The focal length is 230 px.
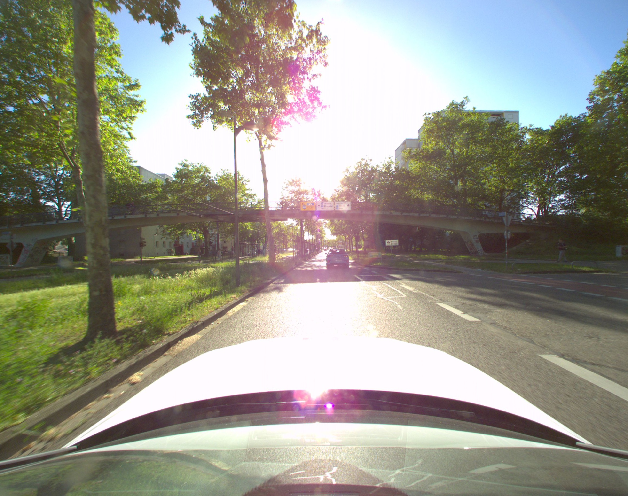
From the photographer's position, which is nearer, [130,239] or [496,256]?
[496,256]

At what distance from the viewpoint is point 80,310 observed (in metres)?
5.12

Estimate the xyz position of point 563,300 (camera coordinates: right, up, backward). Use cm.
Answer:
(636, -139, -611)

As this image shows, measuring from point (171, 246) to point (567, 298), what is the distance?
67.1m

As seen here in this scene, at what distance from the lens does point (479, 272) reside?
13310mm

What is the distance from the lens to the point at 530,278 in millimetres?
10448

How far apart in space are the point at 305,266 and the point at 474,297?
48.9 ft

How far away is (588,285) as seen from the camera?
832 centimetres

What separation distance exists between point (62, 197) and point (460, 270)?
48.6m

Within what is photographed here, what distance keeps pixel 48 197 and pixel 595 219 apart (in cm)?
6497

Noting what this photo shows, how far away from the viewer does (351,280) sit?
1093 cm

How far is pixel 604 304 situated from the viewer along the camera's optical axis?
18.7ft

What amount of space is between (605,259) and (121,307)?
29748 millimetres

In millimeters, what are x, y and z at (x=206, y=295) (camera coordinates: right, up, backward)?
(-3249, -1416, -6842)

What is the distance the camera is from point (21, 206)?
107 ft

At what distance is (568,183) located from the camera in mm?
29081

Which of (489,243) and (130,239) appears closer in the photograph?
(489,243)

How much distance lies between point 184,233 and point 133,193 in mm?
8744

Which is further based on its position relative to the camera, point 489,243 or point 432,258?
point 489,243

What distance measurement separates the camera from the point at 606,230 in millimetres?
23909

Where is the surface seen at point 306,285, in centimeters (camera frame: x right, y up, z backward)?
(-49, -156, -962)

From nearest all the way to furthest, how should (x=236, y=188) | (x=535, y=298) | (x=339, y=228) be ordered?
(x=535, y=298) → (x=236, y=188) → (x=339, y=228)

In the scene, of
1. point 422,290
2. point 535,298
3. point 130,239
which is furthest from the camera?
point 130,239
